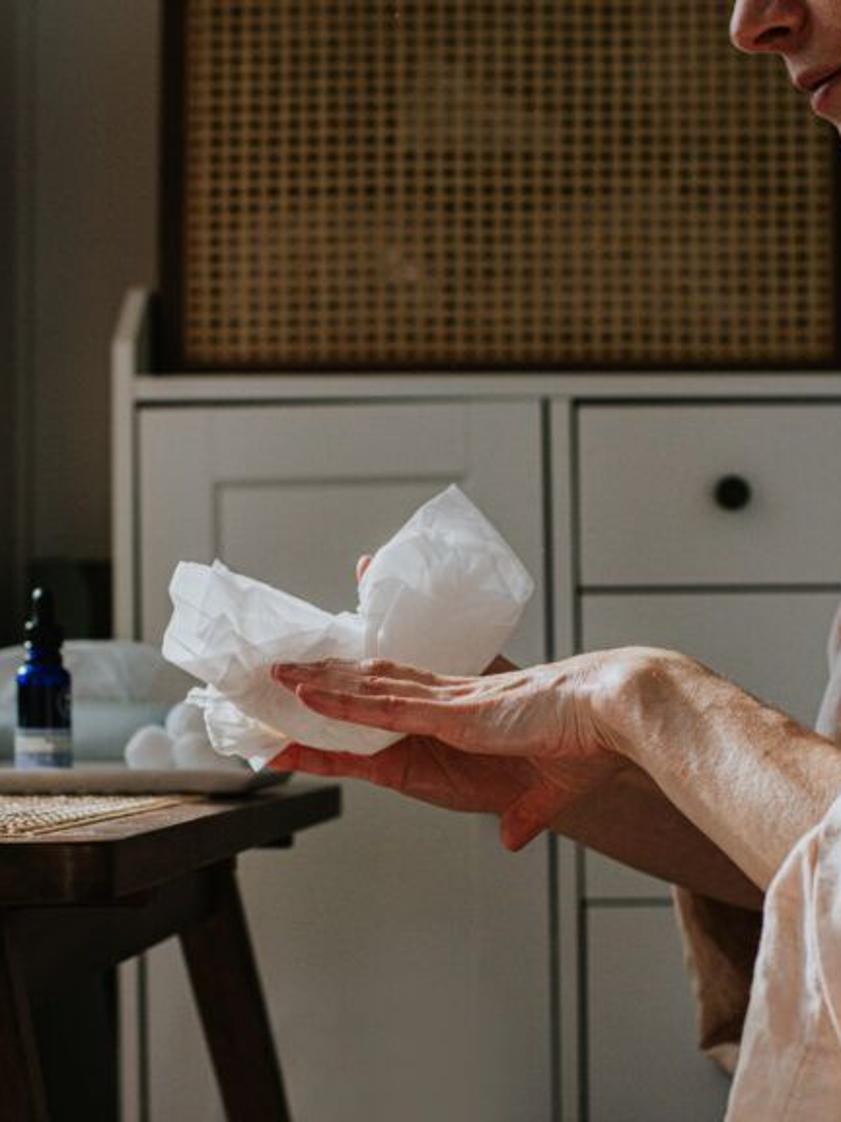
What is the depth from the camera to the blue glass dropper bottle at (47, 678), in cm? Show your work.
Opposite edges: (43, 586), (42, 769)
Physical size parallel to the image plane ≈ 14.5 cm
Size in the image = √((43 - 42)² + (769 - 586)²) = 183 px
Focal length ≈ 1990 px
Depth = focal length × physical size / size in the image = 1990 × 14.5 / 183 = 157.7 cm
